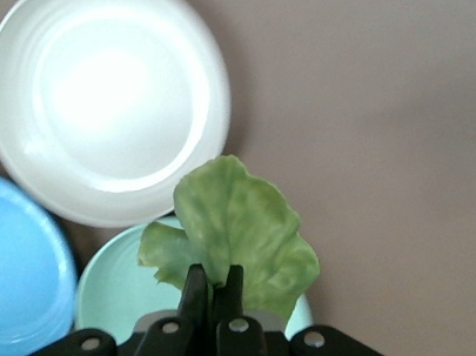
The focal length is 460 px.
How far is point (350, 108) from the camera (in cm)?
34.3
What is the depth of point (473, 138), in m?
0.333
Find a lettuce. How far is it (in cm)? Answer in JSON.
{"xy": [236, 219], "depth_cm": 17.2}
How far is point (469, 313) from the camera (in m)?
0.359
